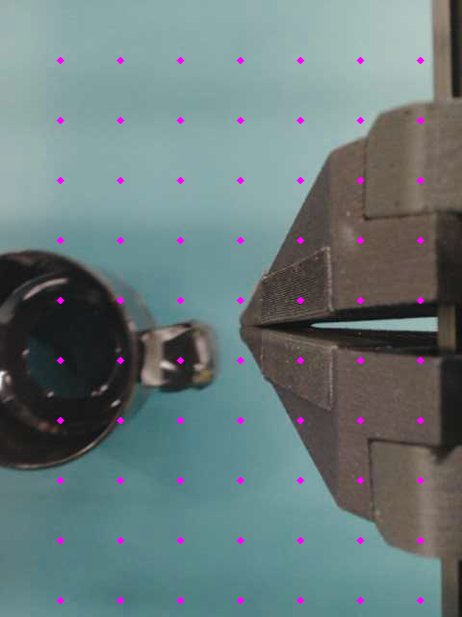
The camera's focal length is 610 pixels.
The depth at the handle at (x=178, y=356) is 19 centimetres.
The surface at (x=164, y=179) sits 26 centimetres from the camera.
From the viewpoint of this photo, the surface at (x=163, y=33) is 26 centimetres away.
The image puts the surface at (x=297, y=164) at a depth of 25 centimetres.
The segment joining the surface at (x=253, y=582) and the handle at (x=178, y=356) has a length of 11 centimetres.
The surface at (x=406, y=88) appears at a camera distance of 25 centimetres.
